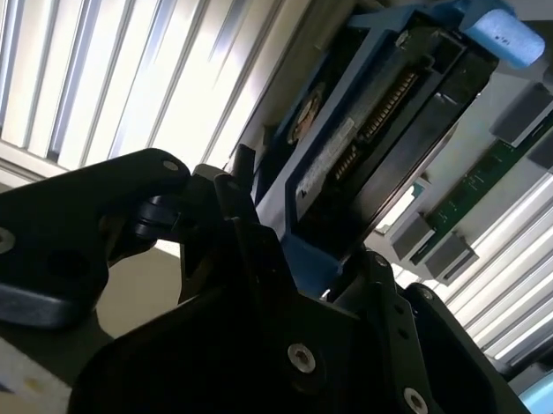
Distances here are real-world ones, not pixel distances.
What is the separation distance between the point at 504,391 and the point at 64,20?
0.280 metres

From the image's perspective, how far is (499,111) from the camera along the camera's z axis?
0.233 metres

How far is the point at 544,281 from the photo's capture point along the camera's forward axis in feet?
1.022

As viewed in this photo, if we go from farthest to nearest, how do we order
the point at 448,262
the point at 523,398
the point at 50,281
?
the point at 523,398 → the point at 448,262 → the point at 50,281

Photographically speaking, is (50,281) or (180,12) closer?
(50,281)

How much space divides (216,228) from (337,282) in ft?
0.157

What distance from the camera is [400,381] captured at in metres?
0.069

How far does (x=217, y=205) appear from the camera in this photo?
112 millimetres

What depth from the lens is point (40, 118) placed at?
0.247 m

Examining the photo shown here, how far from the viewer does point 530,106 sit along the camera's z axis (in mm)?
223

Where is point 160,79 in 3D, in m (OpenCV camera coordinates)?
(-0.077, -0.085, 0.232)

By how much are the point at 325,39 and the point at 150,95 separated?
12.2 centimetres

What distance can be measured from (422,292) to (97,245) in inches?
3.81

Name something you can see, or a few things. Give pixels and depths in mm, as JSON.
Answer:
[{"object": "disk", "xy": [375, 127], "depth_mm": 105}]

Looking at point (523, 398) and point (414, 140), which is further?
point (523, 398)

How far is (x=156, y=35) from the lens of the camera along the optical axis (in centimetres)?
21.9

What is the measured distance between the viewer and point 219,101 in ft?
0.783

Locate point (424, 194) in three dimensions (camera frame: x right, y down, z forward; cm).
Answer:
(11.1, -1.0, 26.2)
